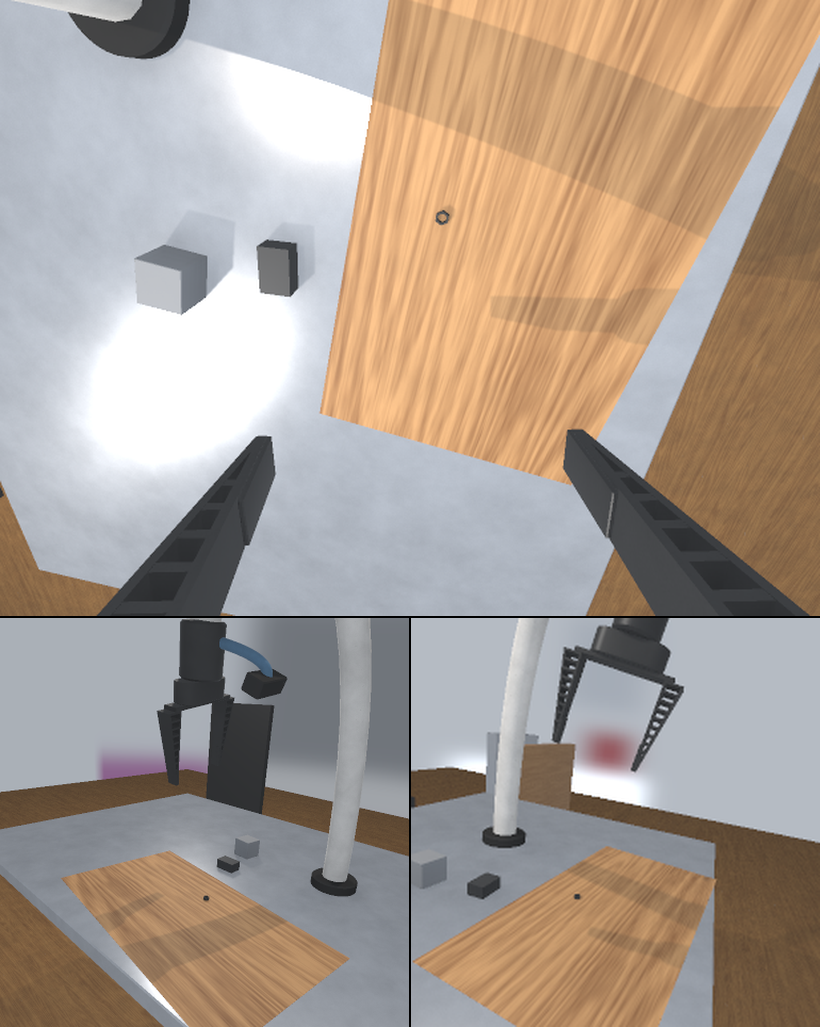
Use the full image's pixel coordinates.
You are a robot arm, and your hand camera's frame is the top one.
What's the z-distance of the block seen at 278,268 from the camera? 37.3 centimetres
Where along the depth axis is the cube seen at 170,278, counting from the camera? 36.6 centimetres
Camera distance of pixel 790,324? 122.4 centimetres
Depth estimate for the nut seen at 446,214, please. 35.2 centimetres
Kindly provide the distance between the cube seen at 170,278 and pixel 478,512. 37.9 centimetres
